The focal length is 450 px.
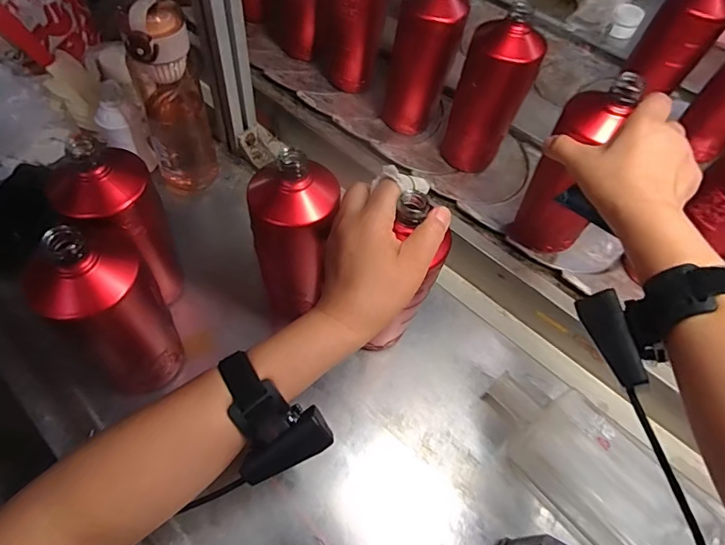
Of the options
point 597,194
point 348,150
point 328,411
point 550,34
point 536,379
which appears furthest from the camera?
point 550,34

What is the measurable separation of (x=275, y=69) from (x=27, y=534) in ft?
2.24

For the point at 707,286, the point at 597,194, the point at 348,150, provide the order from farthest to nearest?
the point at 348,150 > the point at 597,194 > the point at 707,286

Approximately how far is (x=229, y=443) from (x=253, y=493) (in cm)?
14.7

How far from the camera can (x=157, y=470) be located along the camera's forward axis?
287mm

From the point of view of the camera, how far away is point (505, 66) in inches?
20.39

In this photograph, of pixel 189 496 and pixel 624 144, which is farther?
pixel 624 144

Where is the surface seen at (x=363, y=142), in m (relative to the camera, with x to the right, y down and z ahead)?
(0.001, -0.188, 0.646)

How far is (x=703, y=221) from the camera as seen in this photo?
18.38 inches

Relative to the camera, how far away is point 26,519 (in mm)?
254

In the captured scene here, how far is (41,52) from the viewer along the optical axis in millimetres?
602

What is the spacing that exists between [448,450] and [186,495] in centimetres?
26.3

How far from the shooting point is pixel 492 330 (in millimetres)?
549

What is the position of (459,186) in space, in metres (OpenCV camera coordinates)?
(0.132, -0.118, 0.624)

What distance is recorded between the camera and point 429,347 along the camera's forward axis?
1.732 feet

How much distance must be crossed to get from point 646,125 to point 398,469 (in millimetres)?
376

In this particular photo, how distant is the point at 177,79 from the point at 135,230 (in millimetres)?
208

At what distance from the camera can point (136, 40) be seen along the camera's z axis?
16.78 inches

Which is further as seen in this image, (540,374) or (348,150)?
(348,150)

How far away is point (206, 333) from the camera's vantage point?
0.51 meters

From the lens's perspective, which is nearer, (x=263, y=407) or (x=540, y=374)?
(x=263, y=407)

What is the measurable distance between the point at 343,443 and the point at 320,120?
1.488 feet

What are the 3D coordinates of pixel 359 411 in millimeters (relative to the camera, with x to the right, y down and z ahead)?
(-4, 144, 475)
